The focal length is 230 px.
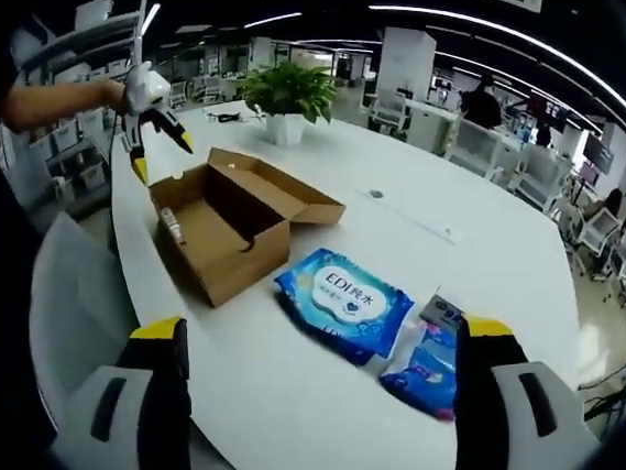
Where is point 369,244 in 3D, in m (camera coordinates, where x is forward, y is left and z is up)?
(0.450, -0.111, -0.020)

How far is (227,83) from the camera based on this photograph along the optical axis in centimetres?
455.2

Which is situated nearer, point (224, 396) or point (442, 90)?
point (224, 396)

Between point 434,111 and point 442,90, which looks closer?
point 434,111

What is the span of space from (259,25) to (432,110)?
17.642ft

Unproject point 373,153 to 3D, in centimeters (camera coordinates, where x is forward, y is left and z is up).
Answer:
(86.0, -24.0, 32.2)

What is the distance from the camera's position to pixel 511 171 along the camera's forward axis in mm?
1908

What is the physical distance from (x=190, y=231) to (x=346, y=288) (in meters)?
0.333

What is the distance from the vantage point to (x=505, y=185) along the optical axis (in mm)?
1987

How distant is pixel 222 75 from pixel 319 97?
19.649ft

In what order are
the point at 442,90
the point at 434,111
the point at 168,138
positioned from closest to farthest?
the point at 168,138 → the point at 434,111 → the point at 442,90

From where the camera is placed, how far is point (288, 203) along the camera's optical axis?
489 mm

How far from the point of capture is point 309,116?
747 millimetres

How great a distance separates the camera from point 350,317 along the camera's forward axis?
0.934 feet

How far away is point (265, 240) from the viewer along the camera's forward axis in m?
0.326

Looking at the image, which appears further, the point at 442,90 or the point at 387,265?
the point at 442,90

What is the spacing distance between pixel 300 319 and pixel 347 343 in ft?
0.267

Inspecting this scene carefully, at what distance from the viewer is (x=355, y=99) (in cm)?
483.0

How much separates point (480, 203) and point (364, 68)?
18.992ft

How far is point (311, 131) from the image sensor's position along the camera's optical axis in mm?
1031

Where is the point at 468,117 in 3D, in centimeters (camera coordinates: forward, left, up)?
(186.5, -168.7, 126.0)

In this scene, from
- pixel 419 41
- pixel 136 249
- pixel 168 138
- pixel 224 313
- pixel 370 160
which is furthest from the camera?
pixel 419 41

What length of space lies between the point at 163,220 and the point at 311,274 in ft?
0.999
